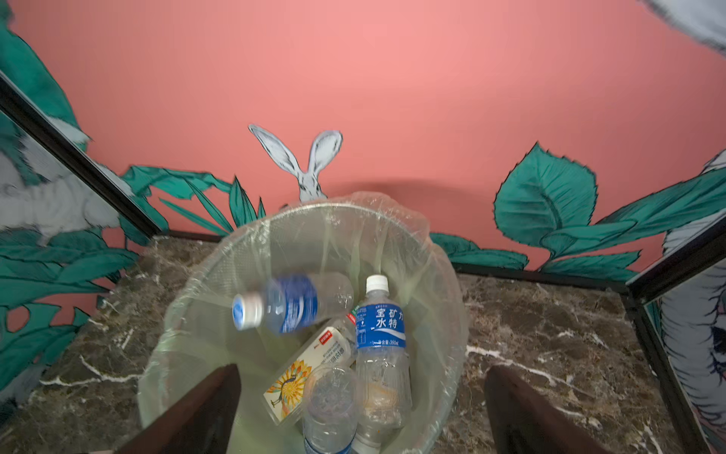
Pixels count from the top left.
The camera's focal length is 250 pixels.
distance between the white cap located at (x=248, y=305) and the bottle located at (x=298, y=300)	0.060 metres
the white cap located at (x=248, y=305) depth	0.295 metres
